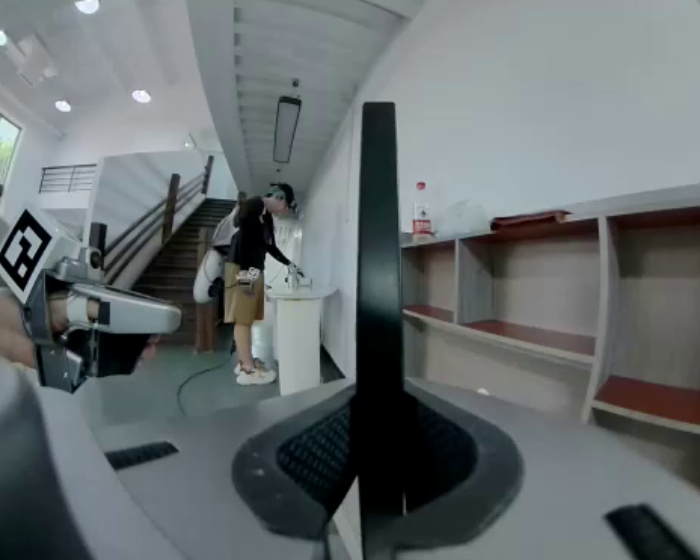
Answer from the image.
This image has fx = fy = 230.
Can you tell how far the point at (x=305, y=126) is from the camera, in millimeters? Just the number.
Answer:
2253
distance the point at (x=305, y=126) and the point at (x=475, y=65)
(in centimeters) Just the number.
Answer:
222.3
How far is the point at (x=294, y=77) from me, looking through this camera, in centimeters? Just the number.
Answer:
153.6
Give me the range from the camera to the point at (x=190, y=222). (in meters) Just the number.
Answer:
3.981
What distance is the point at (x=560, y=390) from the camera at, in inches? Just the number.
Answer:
13.1
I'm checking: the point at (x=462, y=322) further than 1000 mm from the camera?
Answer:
Nope
